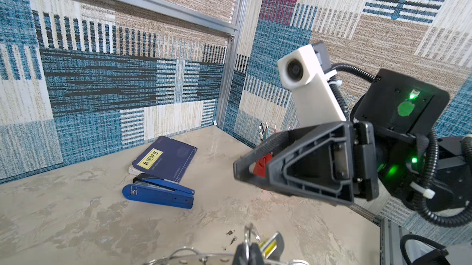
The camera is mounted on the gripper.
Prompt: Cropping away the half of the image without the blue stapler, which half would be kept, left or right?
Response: left

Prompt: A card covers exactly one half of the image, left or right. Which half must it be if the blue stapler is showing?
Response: right

